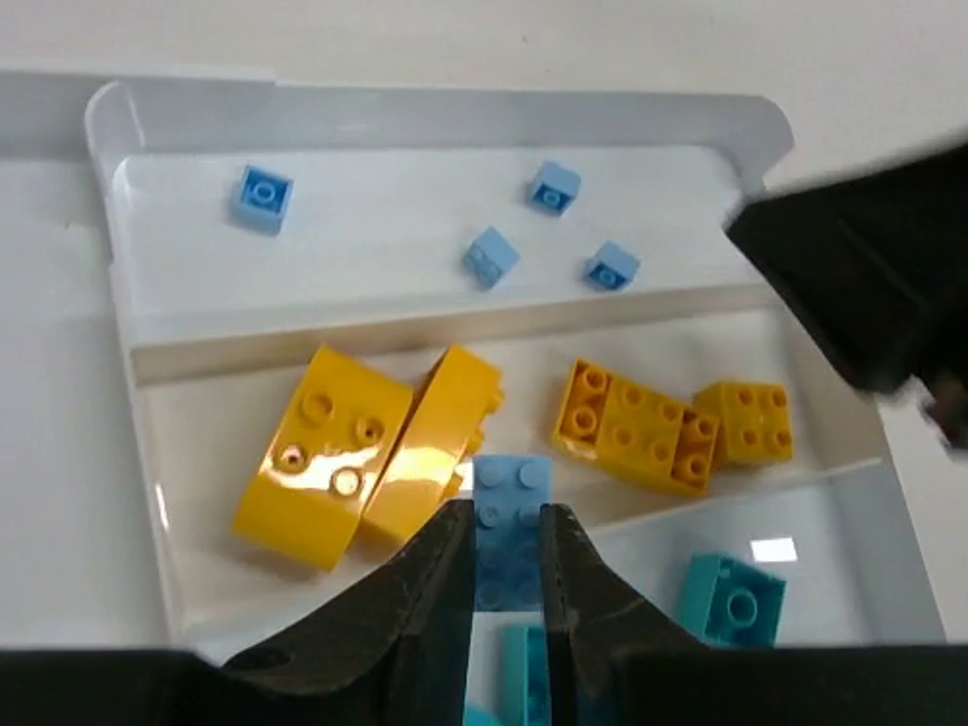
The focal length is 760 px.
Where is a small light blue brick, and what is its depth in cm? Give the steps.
Pixel: (262, 198)
Edge pixels: (252, 227), (269, 173)
Size in pixels = √((269 - 252)² + (227 - 173)²) = 57 px
Actual size ≈ 1.9 cm
Depth = focal length · actual size / size in pixels = 760 · 1.9 / 57 = 25.3 cm
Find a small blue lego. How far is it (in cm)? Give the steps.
Pixel: (730, 601)
Edge pixels: (682, 592), (779, 611)
Size in pixels = √((779 - 682)² + (611 - 592)²) = 99 px
Actual size ≈ 3.6 cm
Depth = focal length · actual size / size in pixels = 760 · 3.6 / 99 = 27.6 cm
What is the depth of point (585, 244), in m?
0.308
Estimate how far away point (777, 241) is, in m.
0.215
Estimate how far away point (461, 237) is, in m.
0.287
